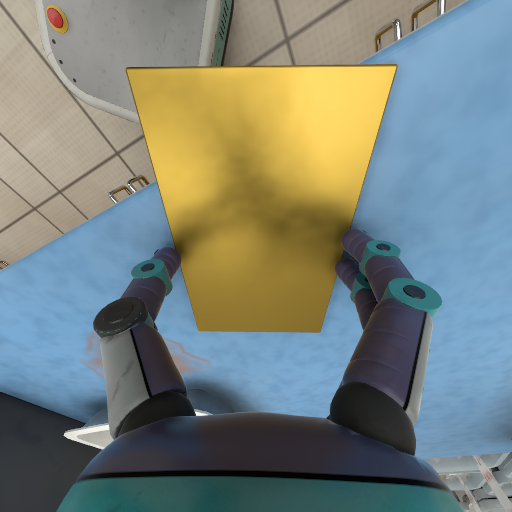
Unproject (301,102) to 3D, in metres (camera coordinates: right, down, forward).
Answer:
(0.018, -0.060, 0.079)

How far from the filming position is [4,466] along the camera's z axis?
22.9cm

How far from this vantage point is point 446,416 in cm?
26.6

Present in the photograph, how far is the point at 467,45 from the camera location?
0.07m

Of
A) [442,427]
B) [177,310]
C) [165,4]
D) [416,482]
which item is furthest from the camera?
[165,4]

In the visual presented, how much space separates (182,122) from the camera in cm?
8.3

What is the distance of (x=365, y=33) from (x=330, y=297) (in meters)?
0.99

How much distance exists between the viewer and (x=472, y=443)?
0.33 m

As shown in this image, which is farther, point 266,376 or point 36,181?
point 36,181

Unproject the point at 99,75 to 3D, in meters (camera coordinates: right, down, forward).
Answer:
(-0.435, -0.502, 0.558)

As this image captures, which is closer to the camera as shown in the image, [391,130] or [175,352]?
[391,130]

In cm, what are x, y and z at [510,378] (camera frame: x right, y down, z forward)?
(26.1, 12.6, 20.6)

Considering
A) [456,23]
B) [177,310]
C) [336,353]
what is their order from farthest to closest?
[336,353] > [177,310] > [456,23]

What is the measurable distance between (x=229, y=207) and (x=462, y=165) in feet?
0.36

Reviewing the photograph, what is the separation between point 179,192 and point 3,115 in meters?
1.34

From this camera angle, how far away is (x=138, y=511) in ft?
0.09

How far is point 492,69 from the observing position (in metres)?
0.07

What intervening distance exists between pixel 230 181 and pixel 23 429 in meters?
0.41

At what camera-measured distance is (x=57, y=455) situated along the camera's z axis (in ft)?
0.88

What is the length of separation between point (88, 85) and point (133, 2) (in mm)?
238

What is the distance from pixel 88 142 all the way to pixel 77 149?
68mm

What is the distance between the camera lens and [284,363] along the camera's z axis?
0.644 ft

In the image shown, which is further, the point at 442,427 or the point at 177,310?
the point at 442,427
